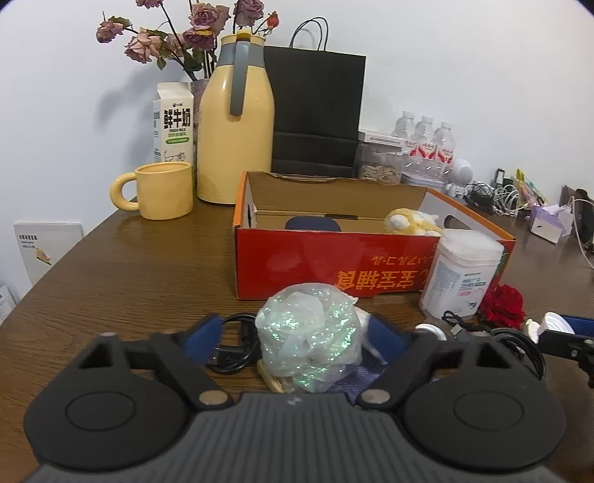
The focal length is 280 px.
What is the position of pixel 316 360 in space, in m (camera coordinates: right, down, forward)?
(0.011, 0.056, 0.131)

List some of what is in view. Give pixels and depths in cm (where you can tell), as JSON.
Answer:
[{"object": "black USB cable", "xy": [234, 353]}, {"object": "open red cardboard box", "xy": [316, 259], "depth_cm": 22.9}, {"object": "plush toy", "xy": [412, 222], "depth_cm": 32.2}, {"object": "crumpled iridescent plastic bag", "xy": [310, 340], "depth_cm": 13.2}]

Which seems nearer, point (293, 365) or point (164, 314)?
point (293, 365)

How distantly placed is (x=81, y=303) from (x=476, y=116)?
1003 millimetres

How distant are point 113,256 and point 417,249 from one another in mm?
339

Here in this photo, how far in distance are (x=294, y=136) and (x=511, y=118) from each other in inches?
30.21

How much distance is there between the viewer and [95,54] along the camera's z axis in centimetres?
48.6

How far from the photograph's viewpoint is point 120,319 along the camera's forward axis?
19.9cm

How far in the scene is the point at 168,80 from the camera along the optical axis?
0.57 meters

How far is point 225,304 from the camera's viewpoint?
0.24 meters

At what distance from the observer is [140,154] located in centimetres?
64.6

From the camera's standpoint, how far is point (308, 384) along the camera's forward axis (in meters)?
0.14

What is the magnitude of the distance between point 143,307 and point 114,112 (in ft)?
2.21

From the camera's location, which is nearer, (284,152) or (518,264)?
(518,264)

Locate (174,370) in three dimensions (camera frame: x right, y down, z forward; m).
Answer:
(-0.035, 0.035, 0.069)

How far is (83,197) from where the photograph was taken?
67.4cm

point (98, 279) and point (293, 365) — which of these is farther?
point (98, 279)

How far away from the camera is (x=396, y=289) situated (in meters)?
0.26
